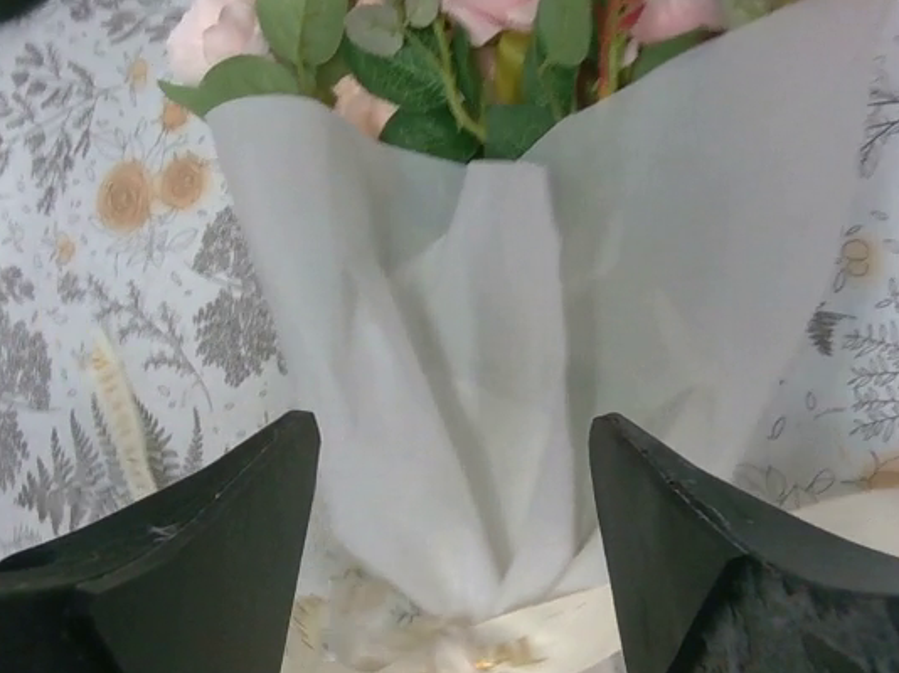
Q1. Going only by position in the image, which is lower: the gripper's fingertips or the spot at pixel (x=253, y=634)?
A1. the spot at pixel (x=253, y=634)

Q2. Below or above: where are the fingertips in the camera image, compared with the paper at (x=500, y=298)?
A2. below

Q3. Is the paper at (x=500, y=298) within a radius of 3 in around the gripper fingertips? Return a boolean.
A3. false

